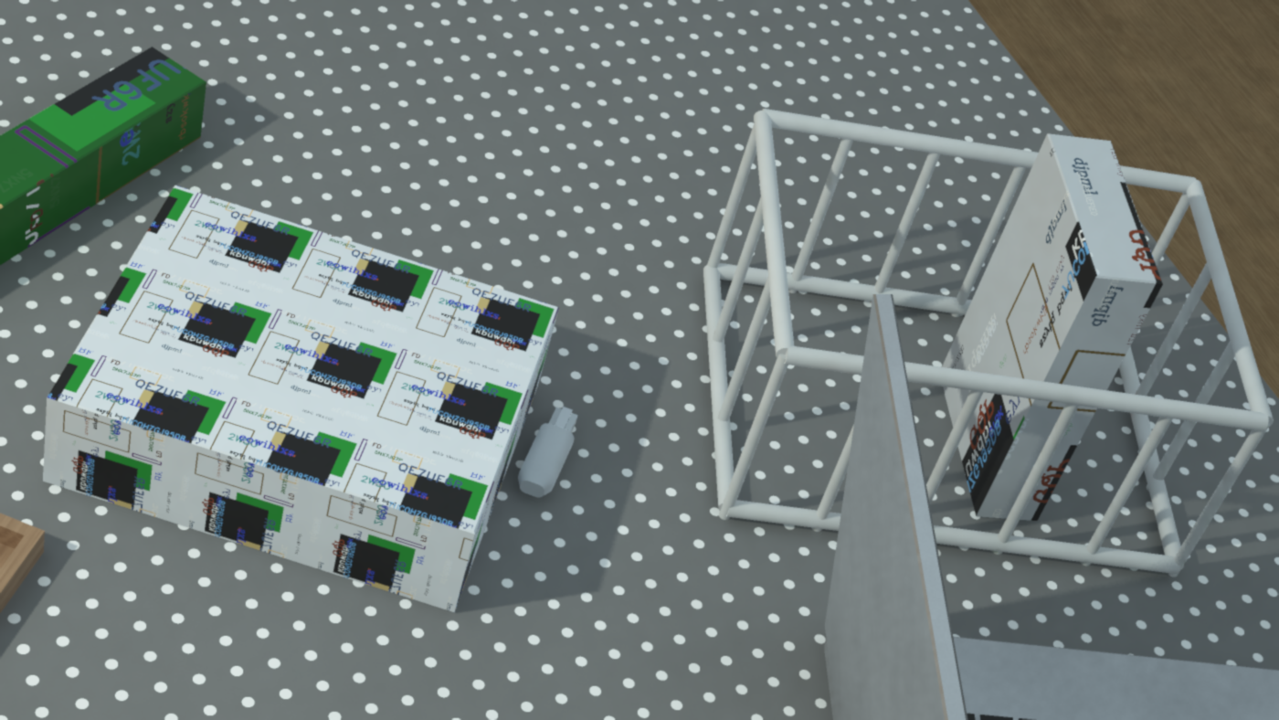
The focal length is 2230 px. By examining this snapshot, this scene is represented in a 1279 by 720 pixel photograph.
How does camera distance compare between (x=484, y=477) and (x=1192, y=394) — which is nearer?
(x=484, y=477)

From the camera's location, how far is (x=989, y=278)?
115.7 cm

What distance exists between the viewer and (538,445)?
1.098m

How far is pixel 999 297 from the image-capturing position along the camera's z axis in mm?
1141

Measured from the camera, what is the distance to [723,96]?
1.349m

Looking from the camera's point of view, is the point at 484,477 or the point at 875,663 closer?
the point at 875,663

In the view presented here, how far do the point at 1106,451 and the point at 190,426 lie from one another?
1.635 feet

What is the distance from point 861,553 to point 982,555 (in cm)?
20.0

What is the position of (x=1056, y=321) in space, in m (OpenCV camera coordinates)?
(0.200, -0.019, 1.068)

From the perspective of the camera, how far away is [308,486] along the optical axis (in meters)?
0.994

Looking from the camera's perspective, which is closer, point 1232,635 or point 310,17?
point 1232,635

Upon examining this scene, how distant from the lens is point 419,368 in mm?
1053

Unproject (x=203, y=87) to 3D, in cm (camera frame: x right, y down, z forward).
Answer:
(-23.3, -14.6, 119.3)

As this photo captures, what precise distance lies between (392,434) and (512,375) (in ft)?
0.238

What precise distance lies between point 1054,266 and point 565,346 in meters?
0.259

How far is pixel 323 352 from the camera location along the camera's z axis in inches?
41.23

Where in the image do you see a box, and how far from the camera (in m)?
(301,397), 1.024 m

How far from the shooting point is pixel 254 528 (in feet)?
3.351
